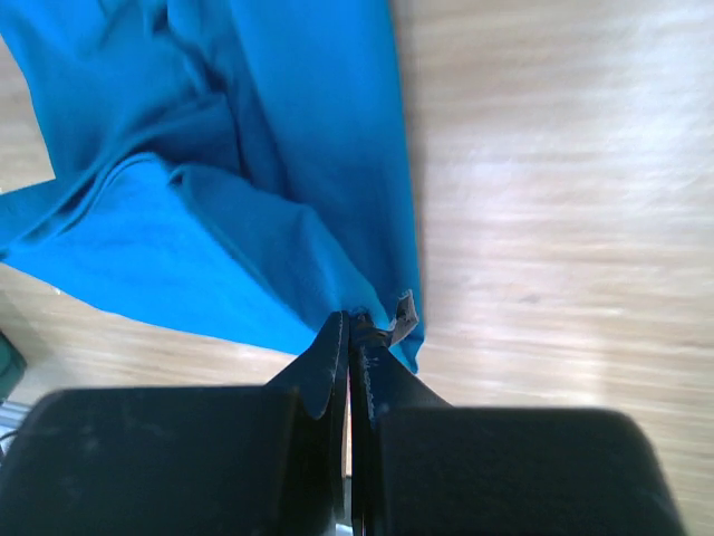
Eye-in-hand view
Please tell me the depth of the spot at pixel 334,22 as seen from the camera. Round it. 16 centimeters.
Camera-to-spot at pixel 76,519 range? Round it. About 3 centimeters.
What's the distance from my viewpoint to the spot at pixel 665,42? Round it. Approximately 15 centimeters.
How much farther into the scene does the spot at pixel 106,121 lie than the spot at pixel 435,58? Round it. Around 5 centimeters deeper.
Is it the case that the spot at pixel 152,75 is closer to the camera than the spot at pixel 498,39? Nope.
Distance from the spot at pixel 334,22 to the spot at pixel 76,519? Round it. That's roughly 17 centimeters.
